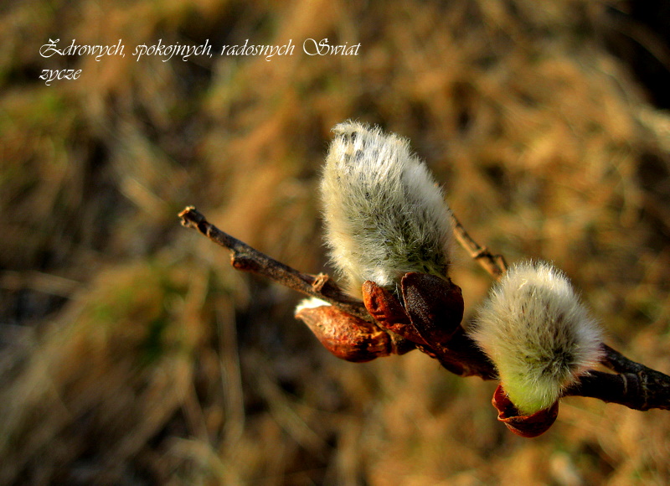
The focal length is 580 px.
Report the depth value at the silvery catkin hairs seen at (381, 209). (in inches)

Approximately 2.5 in

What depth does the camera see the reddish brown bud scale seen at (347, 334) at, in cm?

Approximately 6.4 cm

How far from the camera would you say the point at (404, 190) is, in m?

Approximately 0.062 m

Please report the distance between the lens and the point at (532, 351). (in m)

Approximately 0.057 m

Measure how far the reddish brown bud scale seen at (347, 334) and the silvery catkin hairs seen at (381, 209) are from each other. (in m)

Approximately 0.014 m

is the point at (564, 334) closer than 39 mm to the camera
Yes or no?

No

